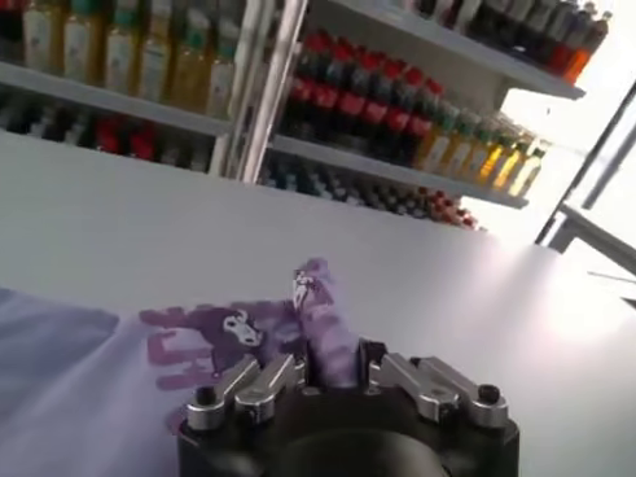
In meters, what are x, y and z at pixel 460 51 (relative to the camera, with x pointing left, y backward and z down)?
(-0.368, -1.116, -0.483)

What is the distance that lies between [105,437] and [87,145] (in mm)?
983

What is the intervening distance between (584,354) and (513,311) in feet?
0.274

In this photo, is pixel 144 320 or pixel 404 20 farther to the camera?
pixel 404 20

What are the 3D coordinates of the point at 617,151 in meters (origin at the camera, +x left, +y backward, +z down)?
(-1.533, -2.219, -0.447)

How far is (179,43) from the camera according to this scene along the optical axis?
0.927 meters

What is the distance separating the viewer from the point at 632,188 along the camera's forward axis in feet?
7.775

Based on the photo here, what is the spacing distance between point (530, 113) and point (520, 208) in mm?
341

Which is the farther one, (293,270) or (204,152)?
(204,152)

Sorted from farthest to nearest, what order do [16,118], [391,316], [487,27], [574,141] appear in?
[574,141]
[487,27]
[16,118]
[391,316]

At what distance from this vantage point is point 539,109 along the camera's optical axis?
143.9 centimetres

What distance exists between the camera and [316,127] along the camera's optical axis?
43.11 inches

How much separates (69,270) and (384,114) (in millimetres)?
958

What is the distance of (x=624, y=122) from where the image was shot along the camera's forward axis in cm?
213.2

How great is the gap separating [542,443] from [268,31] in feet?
2.883

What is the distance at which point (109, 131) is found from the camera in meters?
0.998

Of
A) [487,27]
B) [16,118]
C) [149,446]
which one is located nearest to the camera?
[149,446]

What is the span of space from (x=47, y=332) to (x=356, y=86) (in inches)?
38.03

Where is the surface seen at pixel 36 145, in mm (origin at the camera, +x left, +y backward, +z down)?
(290, -431, -95)

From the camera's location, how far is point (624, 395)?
1.414 ft

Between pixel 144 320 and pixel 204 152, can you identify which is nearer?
pixel 144 320

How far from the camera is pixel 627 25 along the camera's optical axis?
177.1 cm

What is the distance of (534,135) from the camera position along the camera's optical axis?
1.326m
